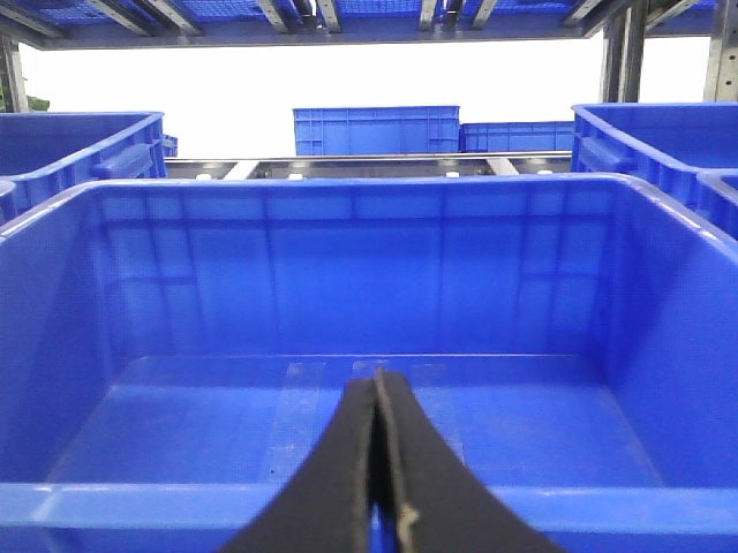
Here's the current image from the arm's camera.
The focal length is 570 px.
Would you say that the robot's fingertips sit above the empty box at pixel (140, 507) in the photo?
yes
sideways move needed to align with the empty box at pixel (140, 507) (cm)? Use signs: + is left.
6.9
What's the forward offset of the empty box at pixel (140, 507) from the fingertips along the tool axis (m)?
0.034
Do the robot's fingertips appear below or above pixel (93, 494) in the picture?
above
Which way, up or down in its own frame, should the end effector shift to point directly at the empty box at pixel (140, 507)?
down
